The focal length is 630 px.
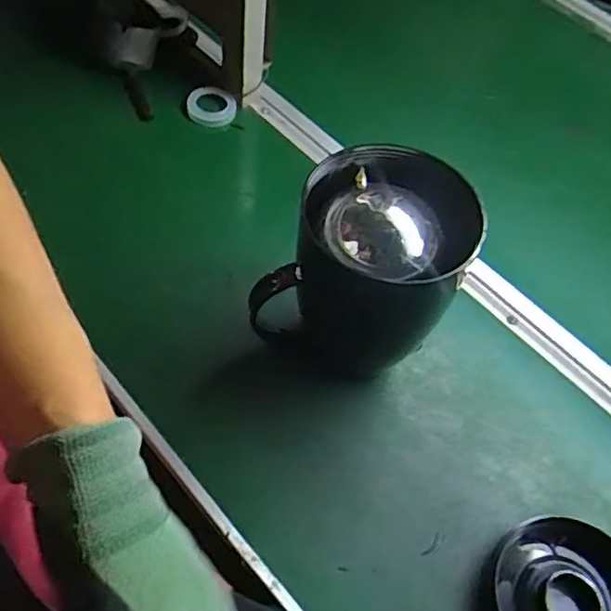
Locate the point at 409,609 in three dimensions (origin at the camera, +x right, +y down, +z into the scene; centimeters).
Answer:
(7.8, 22.8, 47.5)

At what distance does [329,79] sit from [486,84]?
32.2cm

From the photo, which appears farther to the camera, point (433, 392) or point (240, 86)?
point (240, 86)

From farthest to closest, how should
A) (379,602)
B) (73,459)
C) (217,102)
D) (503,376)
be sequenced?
(217,102) > (503,376) > (379,602) > (73,459)

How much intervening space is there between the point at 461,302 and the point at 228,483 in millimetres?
289

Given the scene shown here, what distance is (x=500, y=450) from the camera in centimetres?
55.5

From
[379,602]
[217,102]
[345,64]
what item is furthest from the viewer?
[345,64]

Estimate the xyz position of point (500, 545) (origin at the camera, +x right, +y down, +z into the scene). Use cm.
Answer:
(15.6, 19.2, 50.7)

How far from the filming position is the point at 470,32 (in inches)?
42.19

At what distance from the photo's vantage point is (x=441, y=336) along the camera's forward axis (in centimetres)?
61.4

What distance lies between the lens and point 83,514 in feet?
0.809

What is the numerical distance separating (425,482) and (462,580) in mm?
80

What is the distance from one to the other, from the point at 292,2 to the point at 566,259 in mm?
739

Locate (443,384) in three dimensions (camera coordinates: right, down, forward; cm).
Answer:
(12.8, 7.4, 58.9)

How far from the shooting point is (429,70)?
1.176m

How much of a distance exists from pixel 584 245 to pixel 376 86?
2.151 ft

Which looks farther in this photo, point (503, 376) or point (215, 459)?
point (503, 376)

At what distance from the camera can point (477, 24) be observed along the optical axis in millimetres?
1049

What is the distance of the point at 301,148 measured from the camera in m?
0.759

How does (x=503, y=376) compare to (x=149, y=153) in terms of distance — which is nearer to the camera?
(x=503, y=376)

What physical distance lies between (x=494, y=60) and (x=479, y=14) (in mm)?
87

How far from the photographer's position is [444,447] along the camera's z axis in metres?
0.555

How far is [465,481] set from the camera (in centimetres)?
53.8
